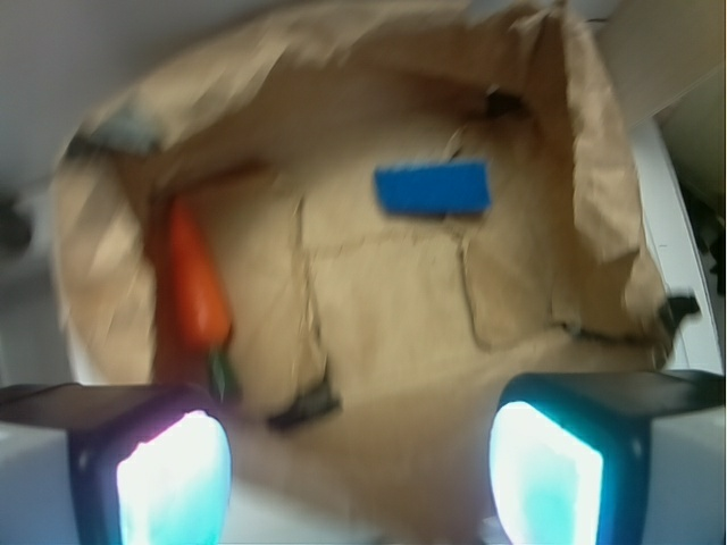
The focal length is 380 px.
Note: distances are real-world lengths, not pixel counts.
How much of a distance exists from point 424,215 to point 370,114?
7.6 cm

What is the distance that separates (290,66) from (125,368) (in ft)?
0.48

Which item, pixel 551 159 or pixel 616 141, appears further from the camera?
pixel 551 159

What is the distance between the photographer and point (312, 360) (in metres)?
0.23

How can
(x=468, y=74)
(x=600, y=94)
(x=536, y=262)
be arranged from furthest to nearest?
(x=536, y=262) → (x=468, y=74) → (x=600, y=94)

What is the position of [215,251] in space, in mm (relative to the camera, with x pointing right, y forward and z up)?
(-87, 249, 18)

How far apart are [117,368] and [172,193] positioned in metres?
0.14

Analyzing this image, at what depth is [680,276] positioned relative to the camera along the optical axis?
255 mm

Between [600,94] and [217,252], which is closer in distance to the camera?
[600,94]

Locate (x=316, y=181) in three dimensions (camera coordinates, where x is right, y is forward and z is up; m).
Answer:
(-0.020, 0.255, 0.066)

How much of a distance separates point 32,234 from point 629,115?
17.36 inches

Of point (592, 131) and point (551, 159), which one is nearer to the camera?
point (592, 131)

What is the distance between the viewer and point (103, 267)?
148 millimetres

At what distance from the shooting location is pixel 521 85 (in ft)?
0.61

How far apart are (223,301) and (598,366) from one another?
22.1 centimetres

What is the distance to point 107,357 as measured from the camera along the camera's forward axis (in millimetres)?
141

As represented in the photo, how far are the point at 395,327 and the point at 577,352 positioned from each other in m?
0.11

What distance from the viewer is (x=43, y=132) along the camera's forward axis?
0.767 feet

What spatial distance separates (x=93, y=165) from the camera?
0.476ft

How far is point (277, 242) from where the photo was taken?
0.25m

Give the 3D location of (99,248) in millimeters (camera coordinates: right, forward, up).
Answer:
(-100, 147, 12)

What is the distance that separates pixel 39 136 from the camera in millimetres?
236

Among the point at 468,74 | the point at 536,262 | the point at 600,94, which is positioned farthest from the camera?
the point at 536,262
